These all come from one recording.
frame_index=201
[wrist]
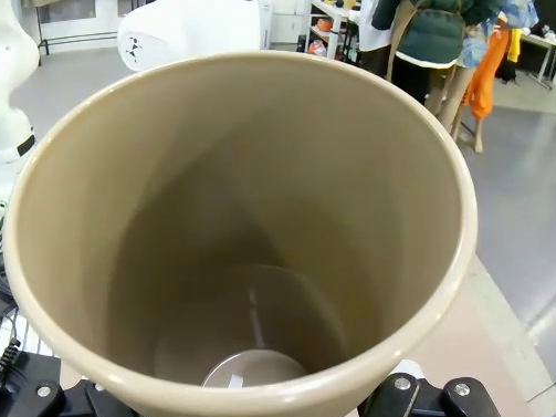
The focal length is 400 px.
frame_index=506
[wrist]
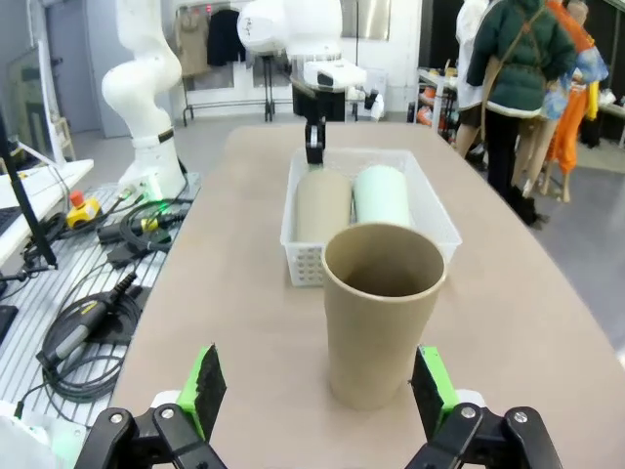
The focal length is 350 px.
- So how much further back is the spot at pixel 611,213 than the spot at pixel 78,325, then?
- 5.8 ft, approximately.
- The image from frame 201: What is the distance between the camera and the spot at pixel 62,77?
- The spot at pixel 62,77 sits about 9.4 ft away.
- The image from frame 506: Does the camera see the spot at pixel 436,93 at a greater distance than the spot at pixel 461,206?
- yes
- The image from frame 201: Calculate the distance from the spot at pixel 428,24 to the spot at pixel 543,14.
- roughly 13.7 ft
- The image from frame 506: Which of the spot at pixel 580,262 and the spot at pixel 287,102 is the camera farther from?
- The spot at pixel 287,102, I'd say.
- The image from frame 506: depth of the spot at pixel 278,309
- About 1.3 ft.
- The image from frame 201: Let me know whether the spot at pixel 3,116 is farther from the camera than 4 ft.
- no
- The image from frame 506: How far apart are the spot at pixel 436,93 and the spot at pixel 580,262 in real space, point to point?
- ~5.8 ft
